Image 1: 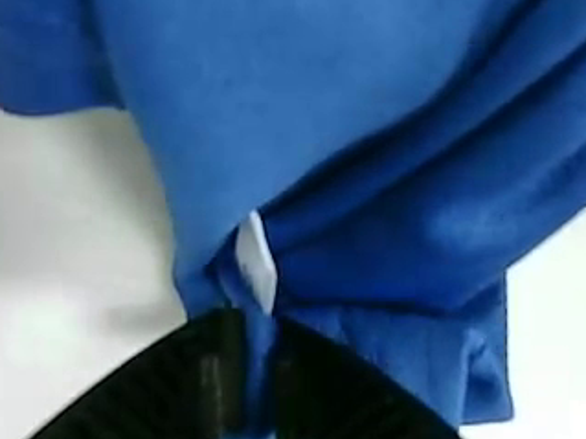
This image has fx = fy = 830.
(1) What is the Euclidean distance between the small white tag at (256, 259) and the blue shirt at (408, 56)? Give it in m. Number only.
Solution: 0.039
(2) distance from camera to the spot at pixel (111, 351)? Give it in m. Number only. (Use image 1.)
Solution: 0.143
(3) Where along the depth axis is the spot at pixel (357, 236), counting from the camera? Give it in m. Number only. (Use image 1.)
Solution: 0.132
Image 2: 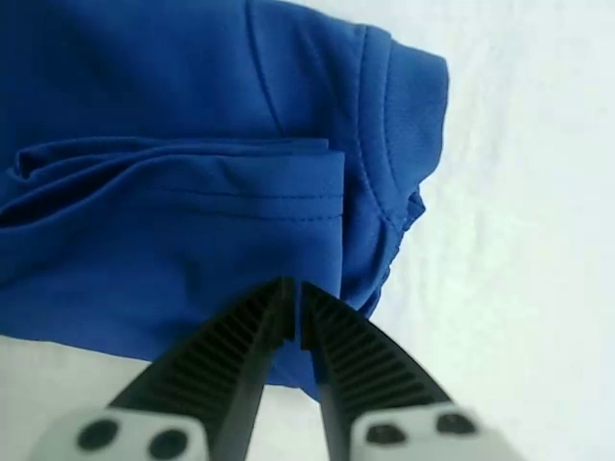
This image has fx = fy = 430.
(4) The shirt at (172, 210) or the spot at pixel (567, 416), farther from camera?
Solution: spot at pixel (567, 416)
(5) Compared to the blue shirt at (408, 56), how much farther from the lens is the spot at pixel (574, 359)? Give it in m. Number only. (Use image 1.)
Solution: 0.043
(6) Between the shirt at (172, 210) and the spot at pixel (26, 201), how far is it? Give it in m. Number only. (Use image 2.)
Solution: 0.043
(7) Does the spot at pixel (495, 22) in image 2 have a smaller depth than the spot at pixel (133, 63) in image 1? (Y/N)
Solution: N
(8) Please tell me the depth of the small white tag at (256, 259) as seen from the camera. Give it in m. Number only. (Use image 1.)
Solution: 0.130
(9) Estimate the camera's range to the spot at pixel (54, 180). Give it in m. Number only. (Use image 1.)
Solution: 0.122
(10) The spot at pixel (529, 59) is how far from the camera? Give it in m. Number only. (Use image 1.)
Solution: 0.116
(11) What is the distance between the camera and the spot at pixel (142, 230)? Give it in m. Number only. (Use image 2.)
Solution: 0.133
